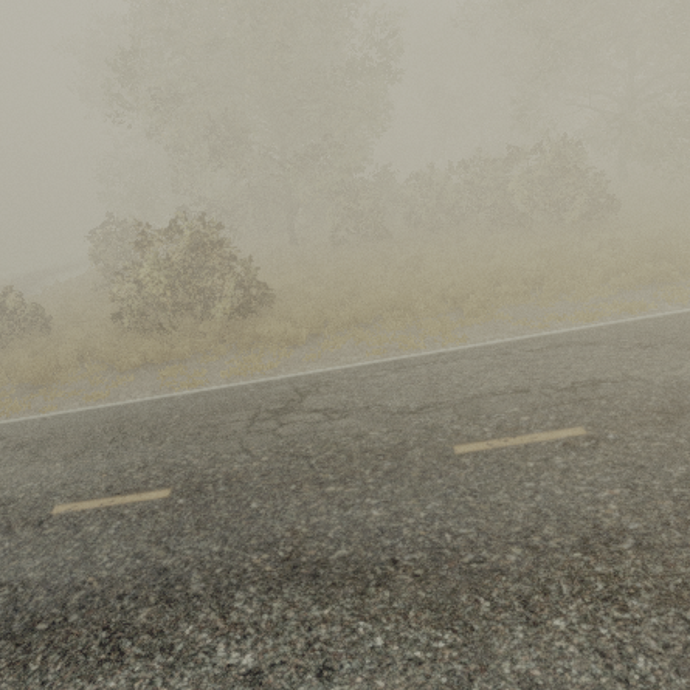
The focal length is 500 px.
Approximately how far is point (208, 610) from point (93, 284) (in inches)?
777

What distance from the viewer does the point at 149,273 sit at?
42.5 feet

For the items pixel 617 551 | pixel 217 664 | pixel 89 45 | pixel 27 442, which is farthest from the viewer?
pixel 89 45

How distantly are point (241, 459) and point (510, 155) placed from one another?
15896 millimetres

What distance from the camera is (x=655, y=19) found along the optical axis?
18165 millimetres

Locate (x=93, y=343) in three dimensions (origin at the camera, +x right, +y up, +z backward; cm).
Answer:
(-772, 8, -1471)

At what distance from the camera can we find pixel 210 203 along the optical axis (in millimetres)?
24930

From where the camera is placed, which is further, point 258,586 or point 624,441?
point 624,441

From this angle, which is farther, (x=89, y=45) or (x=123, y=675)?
(x=89, y=45)

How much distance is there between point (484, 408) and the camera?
8.01m

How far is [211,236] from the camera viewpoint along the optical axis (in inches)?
557

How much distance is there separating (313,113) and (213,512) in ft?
59.2

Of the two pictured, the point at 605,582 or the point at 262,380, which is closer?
the point at 605,582

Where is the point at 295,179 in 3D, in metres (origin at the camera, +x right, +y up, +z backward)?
(-2.15, 7.09, -20.48)

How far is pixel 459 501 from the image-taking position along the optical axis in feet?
20.4

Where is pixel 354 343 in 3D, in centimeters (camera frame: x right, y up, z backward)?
(19, 8, -1207)

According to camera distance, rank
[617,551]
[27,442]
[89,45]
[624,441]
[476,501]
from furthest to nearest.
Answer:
1. [89,45]
2. [27,442]
3. [624,441]
4. [476,501]
5. [617,551]

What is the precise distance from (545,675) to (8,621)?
5.46 meters

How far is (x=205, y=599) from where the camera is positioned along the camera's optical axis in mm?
5417

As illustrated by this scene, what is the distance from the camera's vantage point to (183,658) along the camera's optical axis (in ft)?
15.9

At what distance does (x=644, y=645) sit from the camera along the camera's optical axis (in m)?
4.48
